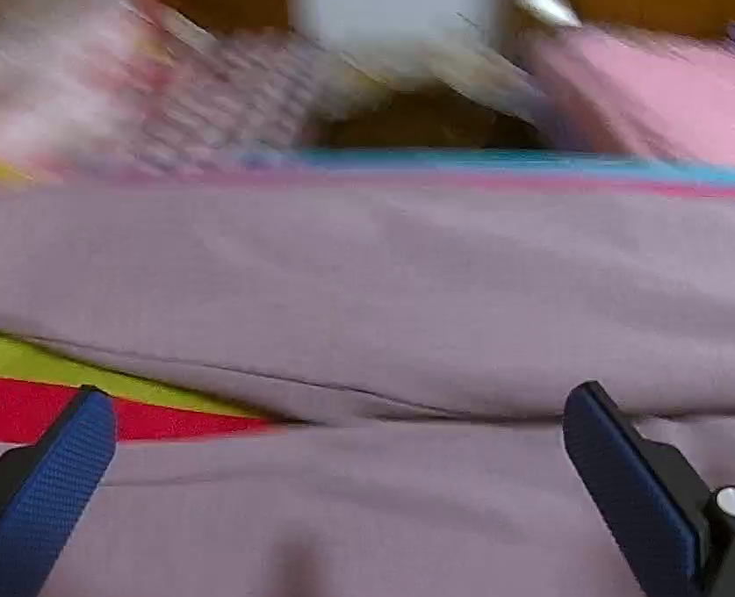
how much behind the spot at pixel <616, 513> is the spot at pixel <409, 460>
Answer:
14.9cm
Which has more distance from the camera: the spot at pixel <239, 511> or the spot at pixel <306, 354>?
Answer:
the spot at pixel <306, 354>
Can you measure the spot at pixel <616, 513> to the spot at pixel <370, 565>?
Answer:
13.9cm
